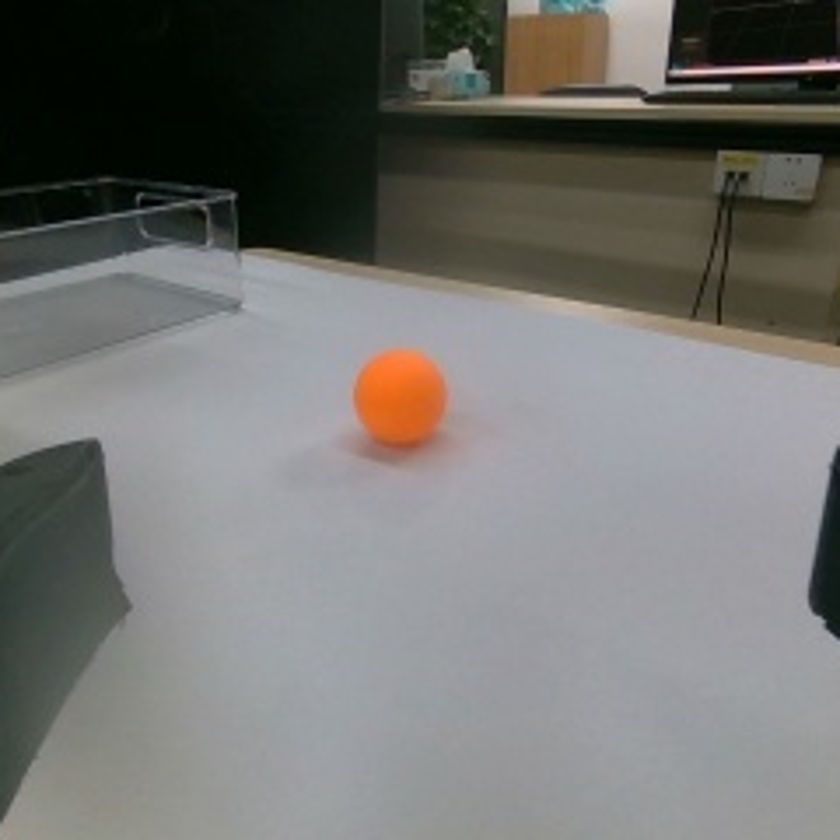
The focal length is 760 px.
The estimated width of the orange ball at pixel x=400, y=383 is 37 mm.
